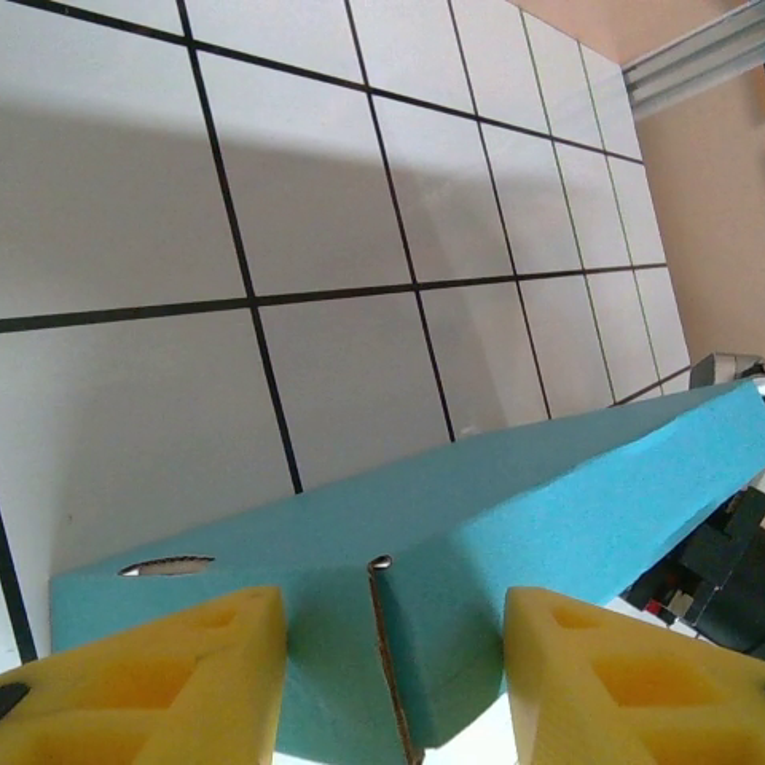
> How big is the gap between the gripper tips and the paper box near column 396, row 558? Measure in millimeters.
Distance is 14 millimeters.
